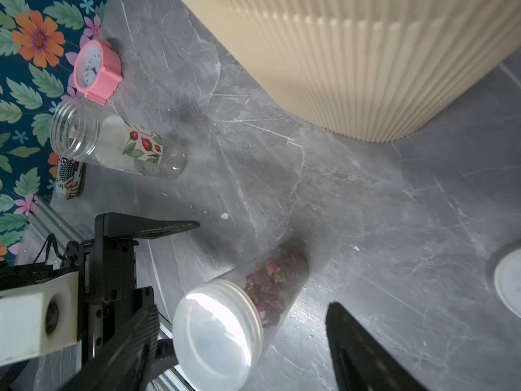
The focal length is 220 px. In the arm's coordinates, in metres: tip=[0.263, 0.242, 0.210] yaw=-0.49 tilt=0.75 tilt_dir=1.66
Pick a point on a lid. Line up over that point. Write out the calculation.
Lid: at (217, 325)
Where the gripper would land: (310, 256)
Gap right in the image ~ -0.026 m
Gap up in the image ~ -0.019 m
Image right, in the arm's axes = (cos(yaw), sin(yaw)) = (cos(-0.49), sin(-0.49)) = (0.882, -0.471)
Image up, in the arm's axes = (-sin(yaw), cos(yaw)) = (0.471, 0.882)
Move = gap right * image right + gap up * image up = -0.026 * (0.882, -0.471) + (-0.019) * (0.471, 0.882) = (-0.032, -0.005) m
Target = tip + move = (0.263, 0.242) + (-0.032, -0.005) = (0.231, 0.237) m
Distance to move = sqrt((-0.032)**2 + (-0.005)**2) = 0.032 m
Lined up before the move (within 0.02 m)? 0.032 >= 0.02, so no
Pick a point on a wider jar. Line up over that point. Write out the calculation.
Wider jar: at (96, 137)
Where the gripper would land: (310, 256)
Gap right in the image ~ -0.206 m
Gap up in the image ~ 0.127 m
Image right, in the arm's axes = (cos(yaw), sin(yaw)) = (cos(-0.49), sin(-0.49)) = (0.882, -0.471)
Image up, in the arm's axes = (-sin(yaw), cos(yaw)) = (0.471, 0.882)
Move = gap right * image right + gap up * image up = -0.206 * (0.882, -0.471) + 0.127 * (0.471, 0.882) = (-0.122, 0.209) m
Target = tip + move = (0.263, 0.242) + (-0.122, 0.209) = (0.141, 0.451) m
Distance to move = sqrt((-0.122)**2 + 0.209**2) = 0.242 m
Lined up before the move (within 0.02 m)? 0.242 >= 0.02, so no
